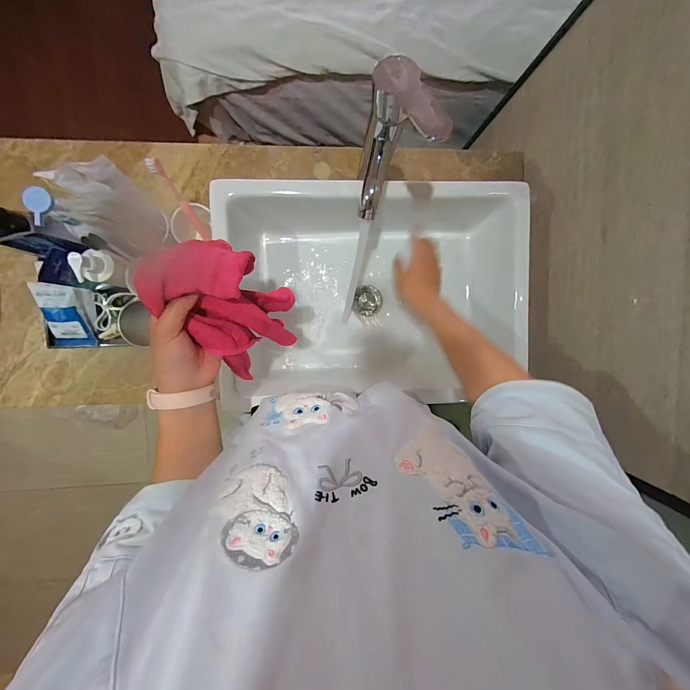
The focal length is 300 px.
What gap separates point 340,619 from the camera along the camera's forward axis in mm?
153

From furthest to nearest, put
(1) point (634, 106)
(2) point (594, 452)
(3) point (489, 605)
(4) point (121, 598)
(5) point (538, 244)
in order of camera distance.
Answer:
(5) point (538, 244) → (1) point (634, 106) → (2) point (594, 452) → (4) point (121, 598) → (3) point (489, 605)

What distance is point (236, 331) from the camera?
0.340 meters

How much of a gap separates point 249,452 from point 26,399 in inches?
25.83

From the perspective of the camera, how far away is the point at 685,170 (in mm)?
359

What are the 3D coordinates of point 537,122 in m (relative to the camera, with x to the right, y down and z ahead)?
(0.380, -0.439, 0.595)

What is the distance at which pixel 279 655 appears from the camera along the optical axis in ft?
0.474

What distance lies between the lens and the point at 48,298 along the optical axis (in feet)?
1.781

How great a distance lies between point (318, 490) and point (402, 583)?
0.078 meters

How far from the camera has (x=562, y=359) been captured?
551 mm

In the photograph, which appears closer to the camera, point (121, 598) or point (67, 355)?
point (121, 598)

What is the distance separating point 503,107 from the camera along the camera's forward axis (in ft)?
2.326

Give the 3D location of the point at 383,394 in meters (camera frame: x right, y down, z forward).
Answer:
(0.044, 0.056, 0.344)

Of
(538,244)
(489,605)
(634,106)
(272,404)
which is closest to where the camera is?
(489,605)

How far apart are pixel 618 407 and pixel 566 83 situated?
551 millimetres

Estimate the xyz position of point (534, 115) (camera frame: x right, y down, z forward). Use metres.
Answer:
(0.380, -0.460, 0.605)

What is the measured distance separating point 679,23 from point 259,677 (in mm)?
727

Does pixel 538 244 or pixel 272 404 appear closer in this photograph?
pixel 272 404

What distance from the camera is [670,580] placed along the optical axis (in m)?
0.153

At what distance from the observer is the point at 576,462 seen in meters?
0.237

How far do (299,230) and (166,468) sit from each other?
17.39 inches

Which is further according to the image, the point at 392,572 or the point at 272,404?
the point at 272,404

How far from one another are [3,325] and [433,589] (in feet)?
2.784
